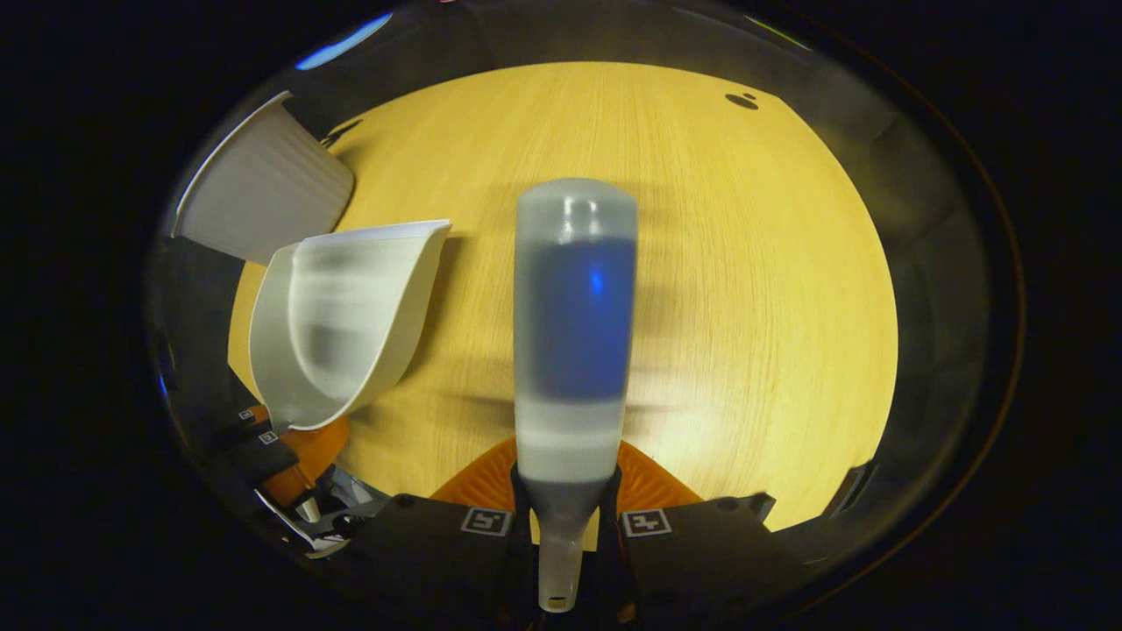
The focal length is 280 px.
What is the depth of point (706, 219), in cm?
17.3
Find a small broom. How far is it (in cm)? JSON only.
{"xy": [574, 307], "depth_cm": 7.4}
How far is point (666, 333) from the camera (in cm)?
16.7
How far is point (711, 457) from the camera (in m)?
0.152
